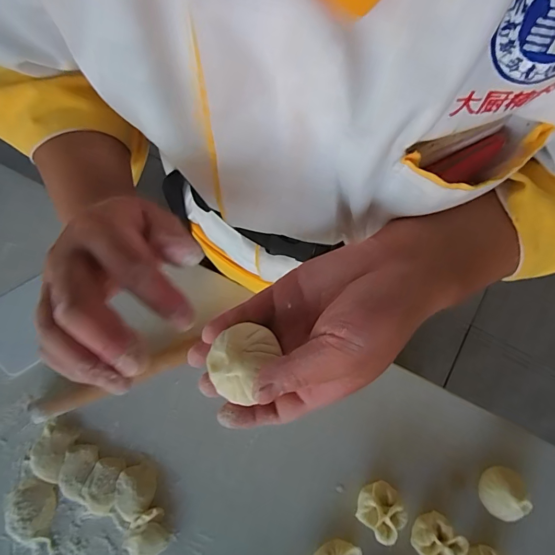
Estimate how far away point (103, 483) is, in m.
0.42
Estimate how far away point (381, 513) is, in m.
0.39
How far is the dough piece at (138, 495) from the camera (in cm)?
42.3
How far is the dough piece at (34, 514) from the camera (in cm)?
41.8
